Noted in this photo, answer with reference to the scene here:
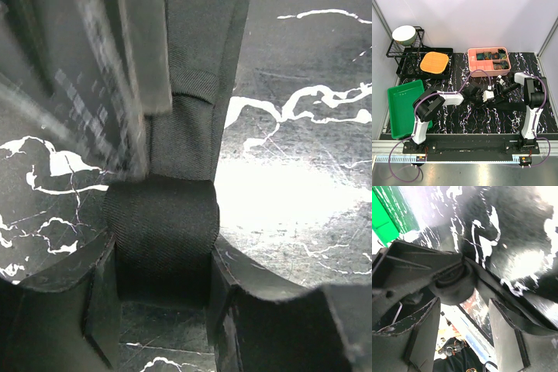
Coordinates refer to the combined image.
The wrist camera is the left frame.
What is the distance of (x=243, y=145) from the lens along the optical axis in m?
0.16

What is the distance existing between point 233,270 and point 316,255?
8.6cm

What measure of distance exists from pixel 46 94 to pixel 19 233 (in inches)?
3.90

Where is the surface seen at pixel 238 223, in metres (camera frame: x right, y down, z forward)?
(0.026, 0.019, 0.155)

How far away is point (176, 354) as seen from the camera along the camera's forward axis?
0.15 meters

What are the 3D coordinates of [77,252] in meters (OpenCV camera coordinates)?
(-0.036, 0.022, 0.097)

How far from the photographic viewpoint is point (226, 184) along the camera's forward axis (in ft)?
0.51

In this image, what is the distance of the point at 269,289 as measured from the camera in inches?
2.78

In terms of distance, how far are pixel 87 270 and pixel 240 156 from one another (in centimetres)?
10.1

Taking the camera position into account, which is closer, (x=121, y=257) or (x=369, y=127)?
(x=121, y=257)

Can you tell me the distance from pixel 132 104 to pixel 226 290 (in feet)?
0.18

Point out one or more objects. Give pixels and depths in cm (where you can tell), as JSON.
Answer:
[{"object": "tie", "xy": [191, 85]}, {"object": "roll", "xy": [162, 221], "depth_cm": 11.2}]

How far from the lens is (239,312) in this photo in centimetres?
6.6

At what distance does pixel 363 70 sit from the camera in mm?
161

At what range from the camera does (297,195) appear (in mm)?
157

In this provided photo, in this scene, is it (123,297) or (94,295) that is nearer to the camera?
(94,295)

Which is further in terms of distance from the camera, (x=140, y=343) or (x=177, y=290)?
(x=140, y=343)

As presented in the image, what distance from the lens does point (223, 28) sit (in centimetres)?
15.7
